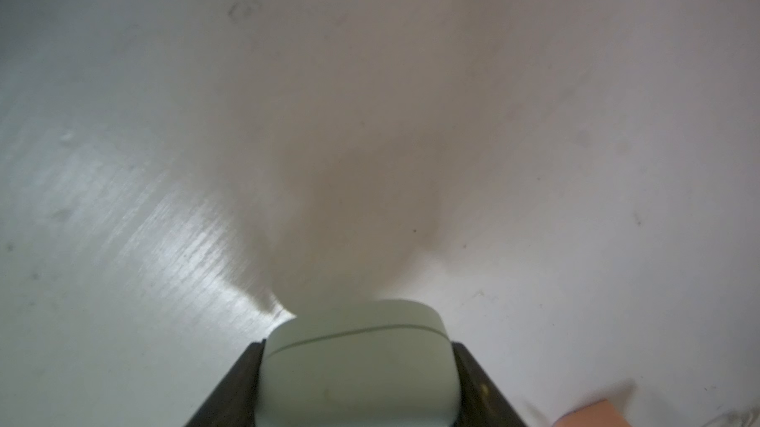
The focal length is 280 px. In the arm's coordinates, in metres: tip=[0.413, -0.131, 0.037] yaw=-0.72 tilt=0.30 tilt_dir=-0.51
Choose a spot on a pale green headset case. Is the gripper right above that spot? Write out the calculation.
Pale green headset case: at (356, 384)
Where the gripper would land: (356, 357)
Offset right in the image ≈ -0.005 m
Offset up in the image ≈ 0.014 m, after correcting for the viewing angle (in raw pixels, the point is below the landing spot)
Image right, in the arm's axes = (cos(yaw), sin(yaw)) = (cos(-0.72), sin(-0.72)) = (0.752, -0.659)
Image up, in the arm's axes = (-sin(yaw), cos(yaw)) = (0.659, 0.752)
Move = offset right × image right + offset up × image up = -0.005 × (0.752, -0.659) + 0.014 × (0.659, 0.752) = (0.005, 0.014) m
Target = tip + move = (0.413, -0.131) + (0.005, 0.014) = (0.418, -0.117) m
Length of the move = √(0.005² + 0.014²) = 0.015 m
Lined up (within 0.02 m)? 0.015 < 0.02, so yes
